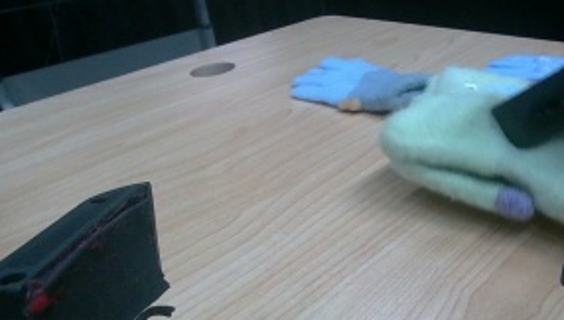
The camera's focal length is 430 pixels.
How far is point (330,36) from where the picture was taken? Tell me briefly.
Answer: About 55.2 centimetres.
Based on this photo, what's the distance between point (330,36) and point (391,95)? Tell me briefly.
Answer: Roughly 26.8 centimetres in a straight line.
For this photo, is point (93,12) or point (397,285) closer to the camera? Answer in a sentence.
Answer: Point (397,285) is nearer the lens.
